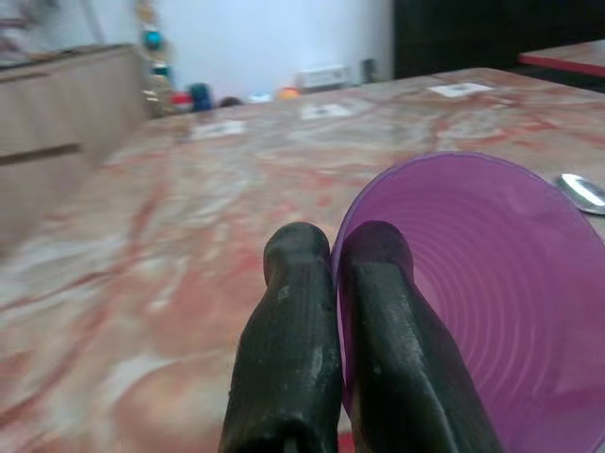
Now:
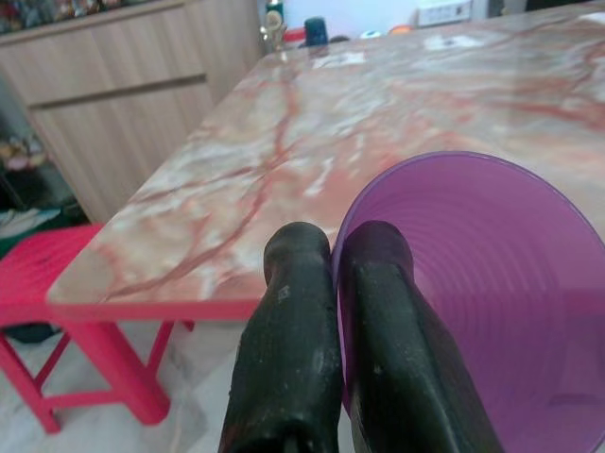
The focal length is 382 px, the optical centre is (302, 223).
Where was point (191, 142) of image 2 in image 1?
[36, 239]
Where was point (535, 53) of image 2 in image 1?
[394, 124]
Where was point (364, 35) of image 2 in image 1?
[252, 97]
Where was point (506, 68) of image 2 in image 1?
[368, 141]
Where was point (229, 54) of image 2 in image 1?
[107, 120]
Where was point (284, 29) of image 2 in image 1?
[170, 92]
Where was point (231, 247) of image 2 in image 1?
[48, 399]
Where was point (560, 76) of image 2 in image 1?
[412, 151]
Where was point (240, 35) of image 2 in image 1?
[121, 99]
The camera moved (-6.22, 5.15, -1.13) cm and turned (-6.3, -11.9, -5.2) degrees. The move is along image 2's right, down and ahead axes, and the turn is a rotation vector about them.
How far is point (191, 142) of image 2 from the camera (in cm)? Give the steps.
Match in image 1: (36, 239)
Lens distortion: small
With the camera's turn undone = (36, 239) rotated by (6.3, 11.9, 5.2) degrees = (141, 179)
Disparity in x = 141 − 191 = -50 px
Pixels from centre = 141 − 302 = -161 px
Depth = (focal length × move right − pixels from centre × move ahead) / disparity = (382 × (-6.22) − (-161) × (-1.13)) / (-50) = (-2376.04 − 181.93) / (-50) = -2557.97 / (-50) = 51.2 cm
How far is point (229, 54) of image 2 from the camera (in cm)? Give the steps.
Match in image 1: (107, 120)
Lens distortion: small
With the camera's turn undone = (107, 120) rotated by (6.3, 11.9, 5.2) degrees = (205, 70)
Disparity in x = 205 − 229 = -24 px
Pixels from centre = 205 − 302 = -97 px
Depth = (focal length × move right − pixels from centre × move ahead) / disparity = (382 × (-6.22) − (-97) × (-1.13)) / (-24) = (-2376.04 − 109.61) / (-24) = -2485.65 / (-24) = 103.6 cm
